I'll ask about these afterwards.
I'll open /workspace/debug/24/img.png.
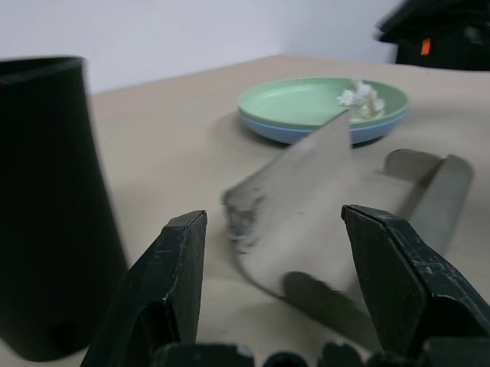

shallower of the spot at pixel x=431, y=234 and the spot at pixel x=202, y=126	the spot at pixel x=431, y=234
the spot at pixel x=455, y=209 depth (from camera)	154 mm
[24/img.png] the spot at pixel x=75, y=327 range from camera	127 mm
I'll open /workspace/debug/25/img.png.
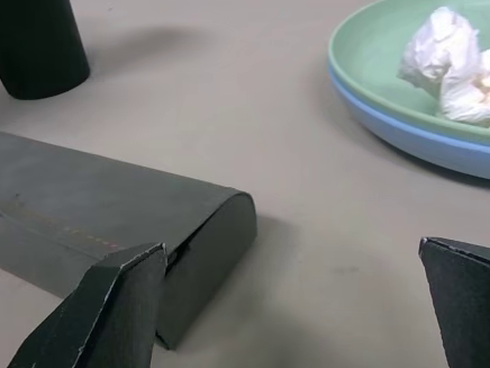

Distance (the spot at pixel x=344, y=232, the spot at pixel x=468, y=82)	68 mm
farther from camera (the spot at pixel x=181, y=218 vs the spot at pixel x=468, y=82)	the spot at pixel x=468, y=82
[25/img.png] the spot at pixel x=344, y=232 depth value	163 mm
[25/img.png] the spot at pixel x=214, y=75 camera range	290 mm
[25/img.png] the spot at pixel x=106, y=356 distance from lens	66 mm
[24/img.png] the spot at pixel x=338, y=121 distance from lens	226 mm
